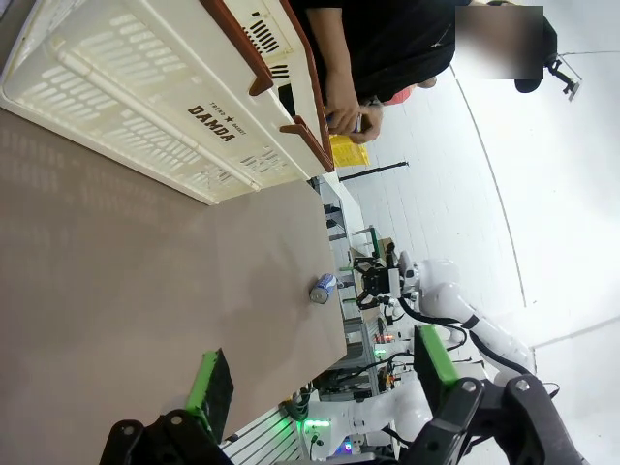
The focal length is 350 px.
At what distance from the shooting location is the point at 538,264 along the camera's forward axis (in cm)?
321.0

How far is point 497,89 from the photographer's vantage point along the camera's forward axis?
3.48m

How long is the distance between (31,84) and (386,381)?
9.076 ft

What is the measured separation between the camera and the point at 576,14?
9.847 ft

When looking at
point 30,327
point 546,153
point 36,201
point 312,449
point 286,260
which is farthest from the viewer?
point 546,153

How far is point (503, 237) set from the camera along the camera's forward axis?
11.170 ft

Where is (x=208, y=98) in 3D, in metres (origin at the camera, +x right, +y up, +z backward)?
(-0.091, 0.124, -0.285)

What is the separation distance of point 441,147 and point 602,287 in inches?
95.83

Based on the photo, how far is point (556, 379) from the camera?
9.795 ft

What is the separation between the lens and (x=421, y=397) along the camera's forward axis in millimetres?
894

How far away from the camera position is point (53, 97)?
0.721 ft

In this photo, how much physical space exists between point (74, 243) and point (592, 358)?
433.7cm

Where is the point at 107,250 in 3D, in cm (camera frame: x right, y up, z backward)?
(-20.8, -1.2, -31.8)

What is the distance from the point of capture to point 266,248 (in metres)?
0.72

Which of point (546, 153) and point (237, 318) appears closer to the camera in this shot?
point (237, 318)

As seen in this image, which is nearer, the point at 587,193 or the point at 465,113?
the point at 587,193

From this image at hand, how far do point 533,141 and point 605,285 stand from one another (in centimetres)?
178.4

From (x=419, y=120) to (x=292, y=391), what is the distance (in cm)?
385.4

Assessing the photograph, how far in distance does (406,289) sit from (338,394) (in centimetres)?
208.3

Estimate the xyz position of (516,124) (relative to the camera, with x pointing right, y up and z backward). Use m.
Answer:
(2.317, 1.289, -3.376)

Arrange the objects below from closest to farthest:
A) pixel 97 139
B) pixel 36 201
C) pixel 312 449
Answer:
pixel 36 201 → pixel 97 139 → pixel 312 449

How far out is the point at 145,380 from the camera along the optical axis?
0.33 m

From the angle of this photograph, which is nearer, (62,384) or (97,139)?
(62,384)
